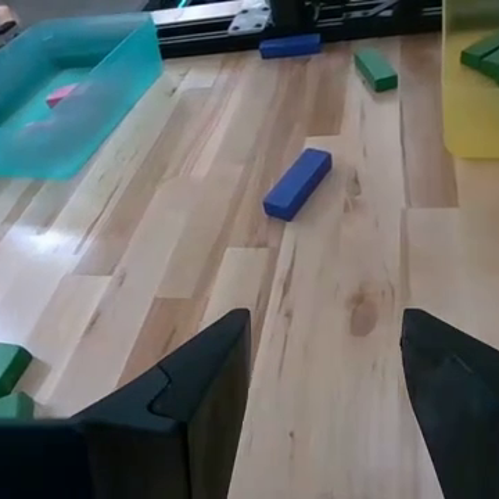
Q: Which way should the wrist shift in the image, left or right, to go from hovering above the green block at (14, 406) to hovering above the blue block at (291, 191)?
A: Right
Q: When pixel columns are numbered from the left, which object has the smaller column index, the blue block at (291, 191) or the green block at (14, 406)?
A: The green block
Q: If you pan a magnifier downward starting at the photo's top edge, which of the green block at (14, 406) or the blue block at (291, 191) does it pass over first?
A: The blue block
